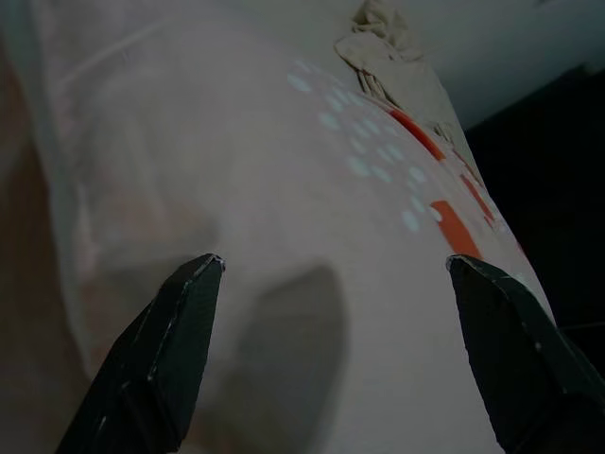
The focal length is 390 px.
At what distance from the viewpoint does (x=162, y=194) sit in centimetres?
13.2

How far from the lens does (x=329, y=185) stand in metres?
0.17

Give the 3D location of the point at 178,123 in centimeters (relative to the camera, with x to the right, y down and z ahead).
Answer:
(-4.8, -3.9, 14.7)

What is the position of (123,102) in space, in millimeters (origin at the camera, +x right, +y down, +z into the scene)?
(-68, -47, 146)

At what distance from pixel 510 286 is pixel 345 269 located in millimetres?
73

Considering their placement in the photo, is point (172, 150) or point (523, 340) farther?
point (172, 150)

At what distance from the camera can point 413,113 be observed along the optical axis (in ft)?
2.94

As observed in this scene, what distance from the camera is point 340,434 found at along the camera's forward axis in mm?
123

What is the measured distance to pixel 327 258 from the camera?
0.15 meters

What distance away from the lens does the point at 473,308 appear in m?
0.10

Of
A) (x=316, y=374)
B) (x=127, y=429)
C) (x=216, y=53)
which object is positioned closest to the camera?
(x=127, y=429)

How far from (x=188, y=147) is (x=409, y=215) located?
4.72 inches

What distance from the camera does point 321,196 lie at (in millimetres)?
165

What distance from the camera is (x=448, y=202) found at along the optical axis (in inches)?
10.11

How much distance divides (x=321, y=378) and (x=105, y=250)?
82mm

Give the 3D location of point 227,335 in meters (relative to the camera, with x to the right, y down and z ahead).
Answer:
(-0.024, 0.033, 0.120)

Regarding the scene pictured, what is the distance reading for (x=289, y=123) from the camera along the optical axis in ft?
0.59

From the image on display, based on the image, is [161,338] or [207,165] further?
[207,165]

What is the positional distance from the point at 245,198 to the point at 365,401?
0.271 feet

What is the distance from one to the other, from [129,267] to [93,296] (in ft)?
0.05

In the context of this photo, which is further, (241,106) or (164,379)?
(241,106)

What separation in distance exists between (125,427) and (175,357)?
14 mm

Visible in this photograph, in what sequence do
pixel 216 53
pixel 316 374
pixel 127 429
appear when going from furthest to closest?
pixel 216 53 → pixel 316 374 → pixel 127 429
